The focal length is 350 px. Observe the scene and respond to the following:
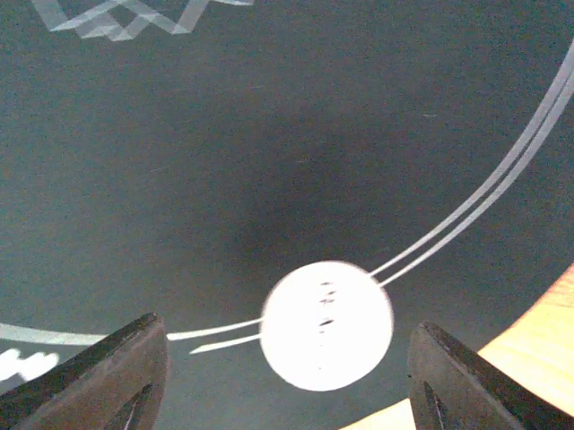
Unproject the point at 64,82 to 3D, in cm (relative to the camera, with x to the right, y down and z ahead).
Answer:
(-8.1, -4.8, 12.6)

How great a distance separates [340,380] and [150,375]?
7.7cm

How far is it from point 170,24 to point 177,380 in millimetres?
133

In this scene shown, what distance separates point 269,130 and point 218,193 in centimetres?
3.1

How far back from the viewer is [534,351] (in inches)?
5.71

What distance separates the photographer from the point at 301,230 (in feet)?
0.440

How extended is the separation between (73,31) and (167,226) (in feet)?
0.257

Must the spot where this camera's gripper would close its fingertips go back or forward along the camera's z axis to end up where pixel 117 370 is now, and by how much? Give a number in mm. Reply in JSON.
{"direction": "back", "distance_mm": 30}

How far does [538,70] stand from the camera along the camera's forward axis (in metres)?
0.142

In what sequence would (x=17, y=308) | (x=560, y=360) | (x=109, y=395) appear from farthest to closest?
(x=560, y=360), (x=17, y=308), (x=109, y=395)

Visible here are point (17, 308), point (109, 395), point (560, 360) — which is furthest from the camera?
point (560, 360)

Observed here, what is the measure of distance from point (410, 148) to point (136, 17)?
0.114 metres

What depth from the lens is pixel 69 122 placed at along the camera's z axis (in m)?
0.126

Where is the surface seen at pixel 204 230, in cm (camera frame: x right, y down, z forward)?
(-3.1, 0.6, 13.1)

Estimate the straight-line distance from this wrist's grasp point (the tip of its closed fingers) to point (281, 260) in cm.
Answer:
4.2

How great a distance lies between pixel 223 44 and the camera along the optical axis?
5.16 inches

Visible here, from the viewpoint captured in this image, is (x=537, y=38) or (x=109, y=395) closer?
(x=109, y=395)

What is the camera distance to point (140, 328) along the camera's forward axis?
0.254ft

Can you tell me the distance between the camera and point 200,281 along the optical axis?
0.430 ft

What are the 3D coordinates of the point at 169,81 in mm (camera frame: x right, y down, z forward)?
(-44, -49, 129)

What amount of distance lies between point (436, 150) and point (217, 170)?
8.6 centimetres

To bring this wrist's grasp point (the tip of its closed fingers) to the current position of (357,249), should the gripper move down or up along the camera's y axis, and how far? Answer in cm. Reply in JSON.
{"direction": "up", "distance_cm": 2.0}

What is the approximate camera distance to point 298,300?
13.3 cm

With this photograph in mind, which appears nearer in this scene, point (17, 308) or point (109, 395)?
point (109, 395)

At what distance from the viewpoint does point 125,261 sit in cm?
12.9

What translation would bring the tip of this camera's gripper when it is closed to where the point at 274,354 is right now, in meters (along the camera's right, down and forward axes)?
(-0.006, 0.019, 0.038)
